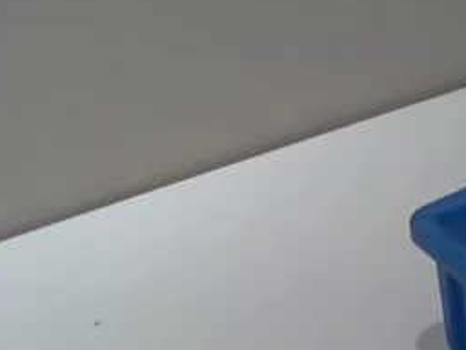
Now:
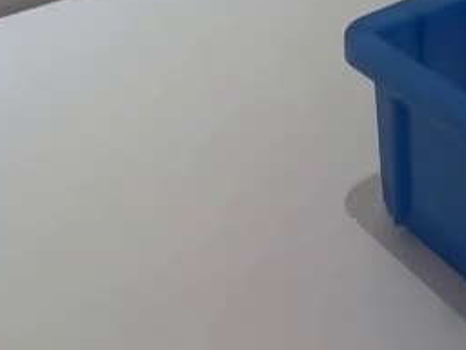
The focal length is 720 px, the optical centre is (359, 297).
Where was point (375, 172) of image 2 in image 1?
[441, 321]
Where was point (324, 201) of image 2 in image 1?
[401, 341]
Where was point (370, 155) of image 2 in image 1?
[436, 308]
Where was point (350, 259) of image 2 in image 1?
out of view
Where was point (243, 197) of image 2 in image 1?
[336, 337]
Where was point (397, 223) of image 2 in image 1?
out of view
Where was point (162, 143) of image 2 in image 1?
[277, 290]
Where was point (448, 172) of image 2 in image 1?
out of view
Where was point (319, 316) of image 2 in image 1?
out of view
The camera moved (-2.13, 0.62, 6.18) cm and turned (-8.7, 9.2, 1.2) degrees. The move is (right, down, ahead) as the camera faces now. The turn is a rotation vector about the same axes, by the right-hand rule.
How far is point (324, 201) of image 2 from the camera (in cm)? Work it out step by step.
Match in image 1: (401, 341)
Lens distortion: small
With the camera's turn undone = (401, 341) rotated by (8.7, -9.2, -1.2) degrees = (285, 231)
Parallax in x = 285 - 324 = -39 px
Pixels from centre = 285 - 359 = -74 px
Depth = (focal length · move right - pixels from centre · move ahead) / parallax = (720 · (-2.13) - (-74) · 6.18) / (-39) = (-1533.6 - (-457.32)) / (-39) = -1076.28 / (-39) = 27.6 cm
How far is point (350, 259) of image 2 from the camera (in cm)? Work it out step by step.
Match in image 1: out of view, so can't triangulate
Depth by eye ≈ 24.7 cm
